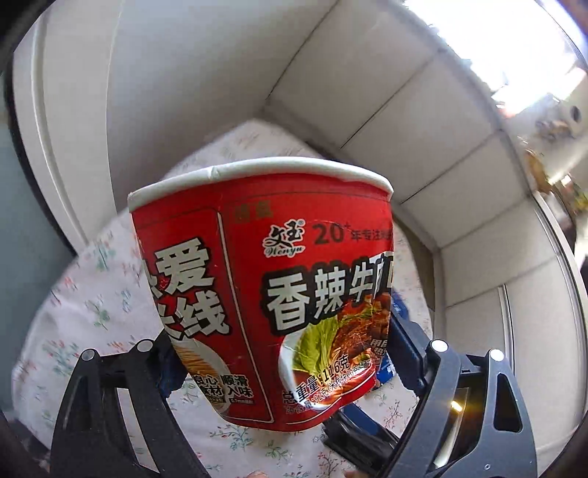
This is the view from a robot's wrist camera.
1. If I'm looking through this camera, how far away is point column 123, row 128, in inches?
10.6
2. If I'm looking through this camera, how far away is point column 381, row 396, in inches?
10.9
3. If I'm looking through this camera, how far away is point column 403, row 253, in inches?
18.7
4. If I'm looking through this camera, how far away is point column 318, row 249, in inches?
2.4
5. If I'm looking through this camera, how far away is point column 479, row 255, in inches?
32.3
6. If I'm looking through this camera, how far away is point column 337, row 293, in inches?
2.6
